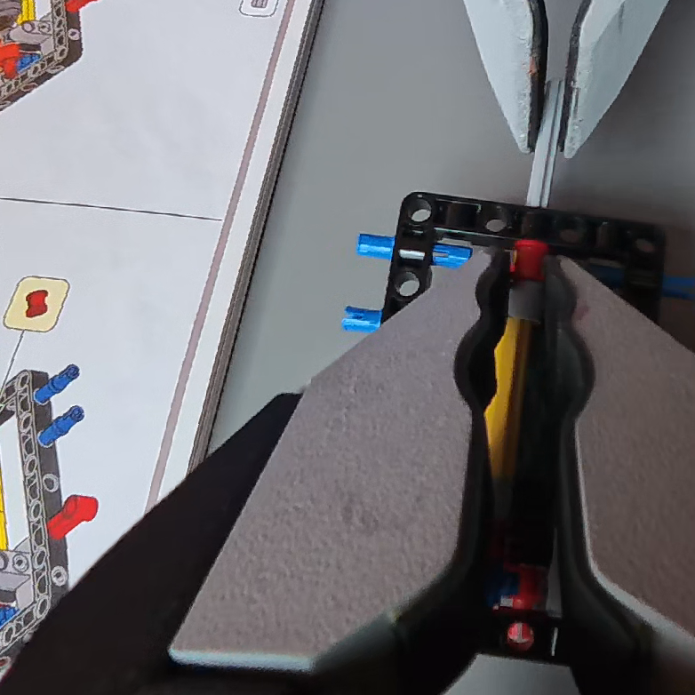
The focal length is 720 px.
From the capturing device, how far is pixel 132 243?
203mm

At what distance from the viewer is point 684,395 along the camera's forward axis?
0.287 ft

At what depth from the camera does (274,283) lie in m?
0.195

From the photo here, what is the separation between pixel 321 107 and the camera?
8.14 inches

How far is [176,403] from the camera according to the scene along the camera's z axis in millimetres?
187

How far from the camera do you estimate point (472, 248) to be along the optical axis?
147 mm

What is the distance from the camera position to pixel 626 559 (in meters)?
0.069
